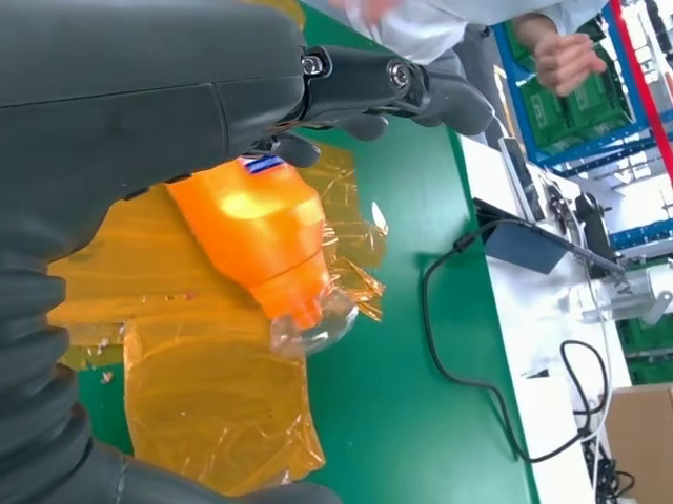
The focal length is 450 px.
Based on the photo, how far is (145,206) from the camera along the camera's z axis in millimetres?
281

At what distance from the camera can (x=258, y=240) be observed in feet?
0.89

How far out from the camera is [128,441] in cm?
24.5

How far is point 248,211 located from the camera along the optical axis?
0.27 m
